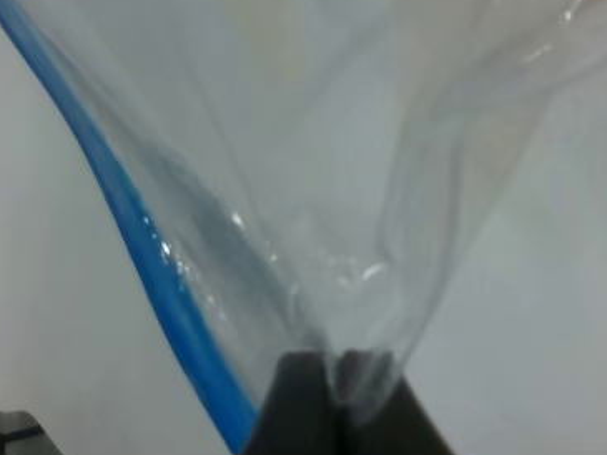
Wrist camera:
Q1. Find out if point x=74, y=337 is farther than 20 centimeters from the camera
A1. yes

Q2. Camera-to-point x=197, y=429 range? Tell me briefly.
A2. Point x=197, y=429 sits about 37.8 centimeters away.

Q3. What distance separates point x=187, y=264 from point x=197, y=429? Tell me briefly.
A3. Roughly 6.1 centimeters.

Q4. Depth to point x=187, y=264, please. Tell me briefly.
A4. Approximately 37.4 centimeters.

Q5. I'd like the distance from the camera to point x=165, y=141. Tell me briefly.
A5. Looks like 37.8 centimeters.

Q6. Point x=150, y=366 and point x=165, y=141: distance? Tell me briefly.
A6. Roughly 9.1 centimeters in a straight line.

Q7. Quick one: depth of point x=200, y=173? Tell me briefly.
A7. Its depth is about 36.2 centimeters.

